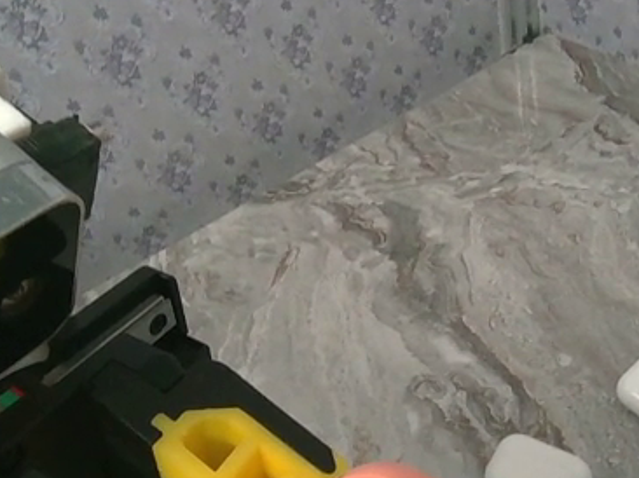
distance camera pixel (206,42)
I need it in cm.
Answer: 68.7cm
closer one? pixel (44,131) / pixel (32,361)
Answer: Pixel (44,131)
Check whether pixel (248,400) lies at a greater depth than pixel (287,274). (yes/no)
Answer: No
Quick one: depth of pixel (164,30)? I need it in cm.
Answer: 66.0cm
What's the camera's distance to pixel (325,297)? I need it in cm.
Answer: 57.9cm
